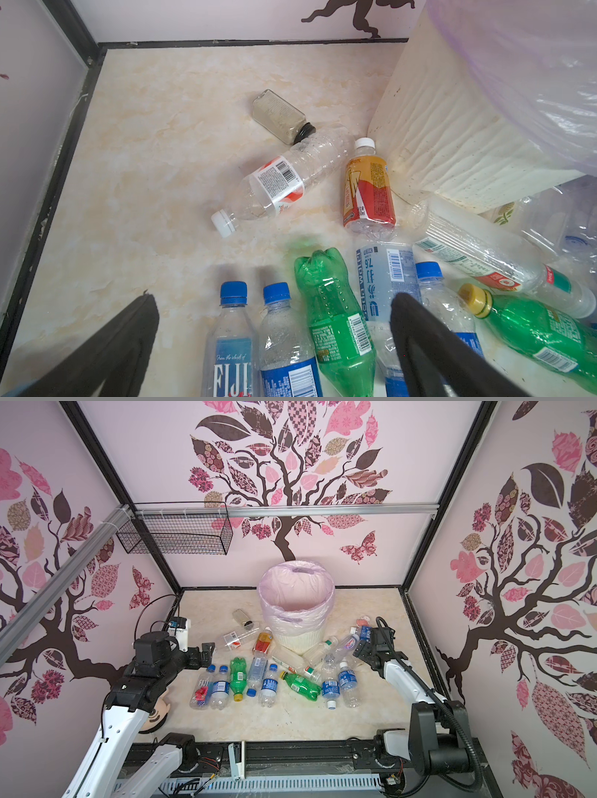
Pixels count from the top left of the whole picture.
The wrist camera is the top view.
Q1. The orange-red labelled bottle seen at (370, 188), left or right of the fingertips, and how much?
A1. 5.1 inches to the right

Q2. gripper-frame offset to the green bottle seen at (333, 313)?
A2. 2.5 inches to the right, then 5.8 inches down, then 3.9 inches forward

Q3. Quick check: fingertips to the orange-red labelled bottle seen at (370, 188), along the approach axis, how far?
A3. 8.4 inches

